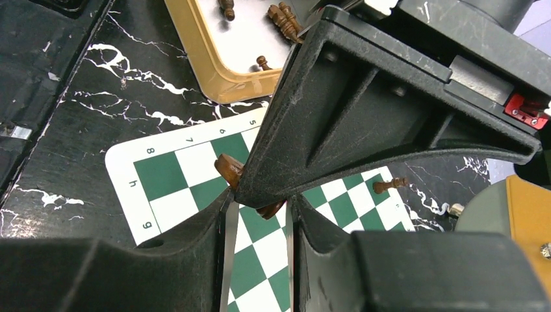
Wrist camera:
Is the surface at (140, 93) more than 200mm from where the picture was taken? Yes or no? Yes.
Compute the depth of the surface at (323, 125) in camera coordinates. Approx. 110mm.
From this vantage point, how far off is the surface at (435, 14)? Approx. 86mm.
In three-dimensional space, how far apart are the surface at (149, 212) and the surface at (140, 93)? Approx. 111mm.
